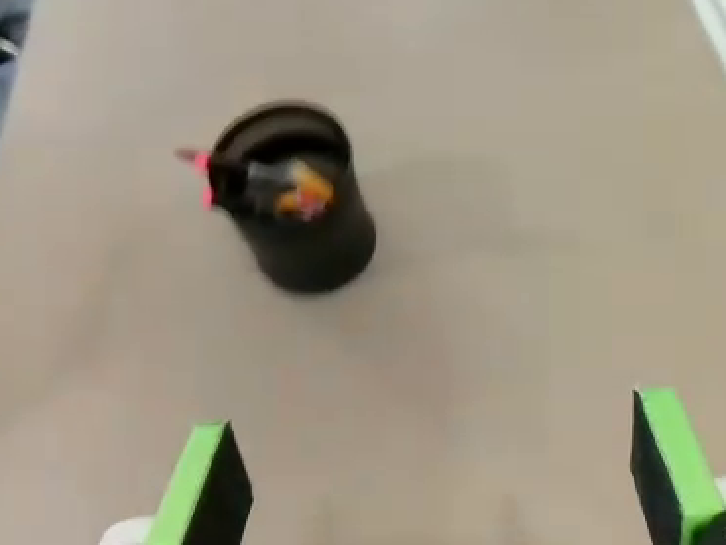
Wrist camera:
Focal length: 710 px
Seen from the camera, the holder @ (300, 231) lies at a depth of 15.1 inches.
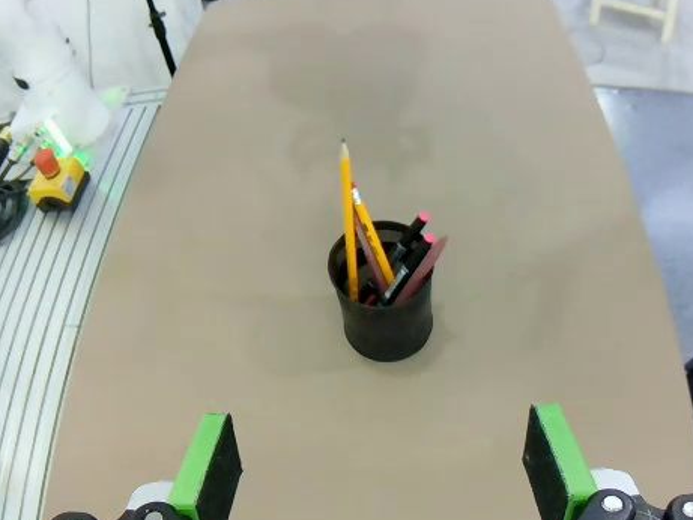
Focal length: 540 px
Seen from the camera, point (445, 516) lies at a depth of 15.5 inches.
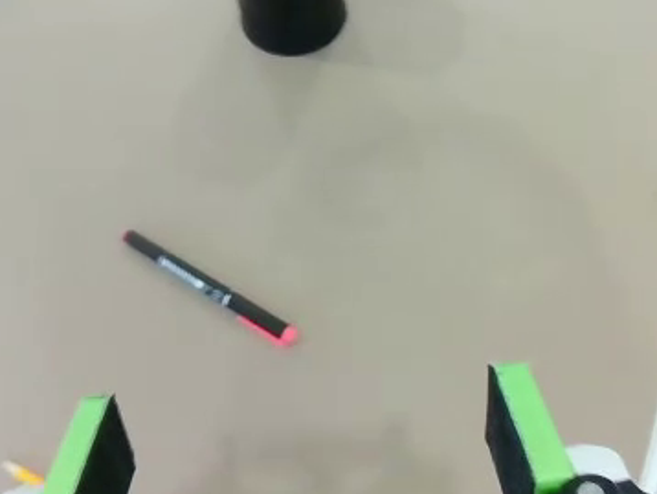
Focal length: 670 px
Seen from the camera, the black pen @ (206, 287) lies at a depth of 16.5 inches.
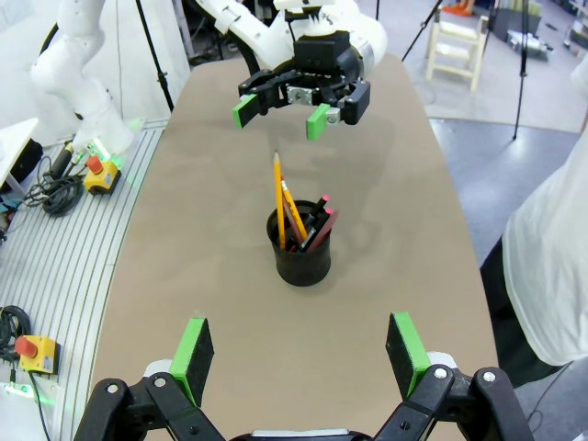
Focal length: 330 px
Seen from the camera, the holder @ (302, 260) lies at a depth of 16.4 inches.
